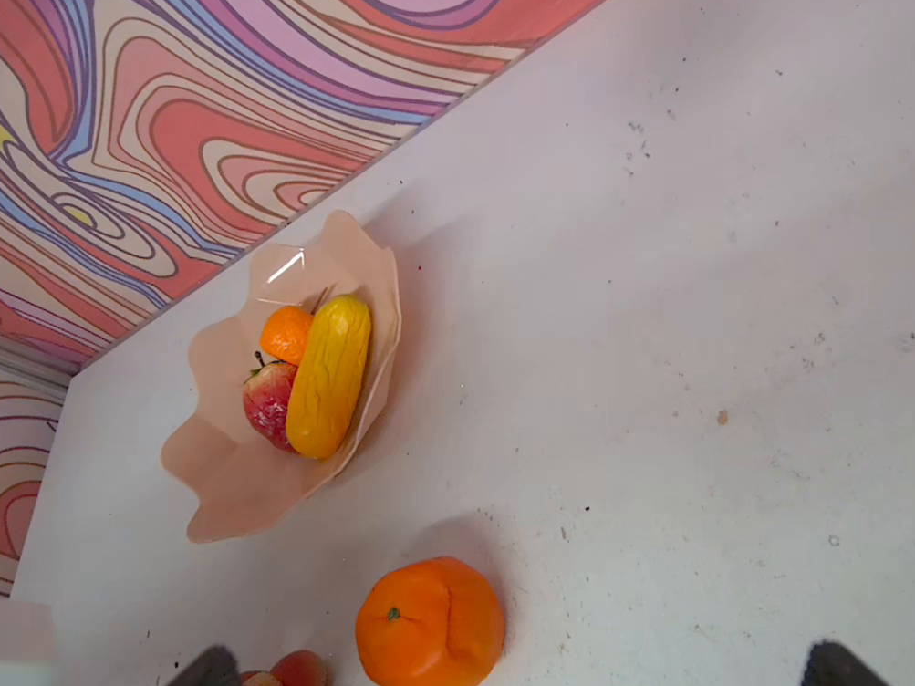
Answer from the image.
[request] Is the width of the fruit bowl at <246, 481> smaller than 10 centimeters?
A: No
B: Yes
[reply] A
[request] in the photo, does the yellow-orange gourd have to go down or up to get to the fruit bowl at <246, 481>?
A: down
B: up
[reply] A
